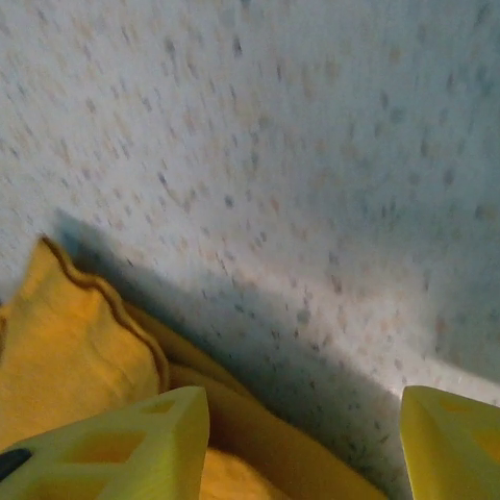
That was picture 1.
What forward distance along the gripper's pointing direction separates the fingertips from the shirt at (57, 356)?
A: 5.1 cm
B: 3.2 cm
A
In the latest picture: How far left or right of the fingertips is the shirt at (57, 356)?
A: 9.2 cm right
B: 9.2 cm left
B
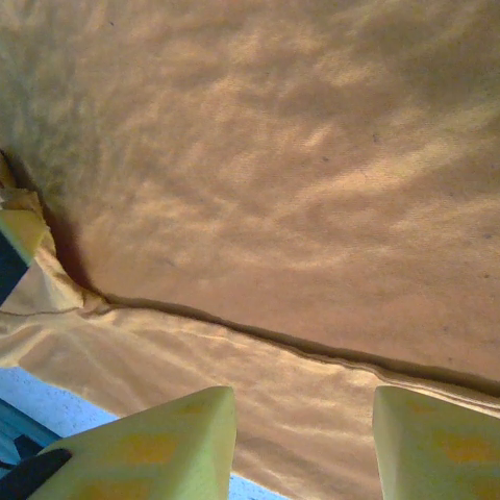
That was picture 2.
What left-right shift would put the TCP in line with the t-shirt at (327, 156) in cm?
1.0 cm right
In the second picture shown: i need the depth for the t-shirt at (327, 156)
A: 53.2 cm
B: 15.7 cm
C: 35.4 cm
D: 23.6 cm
B
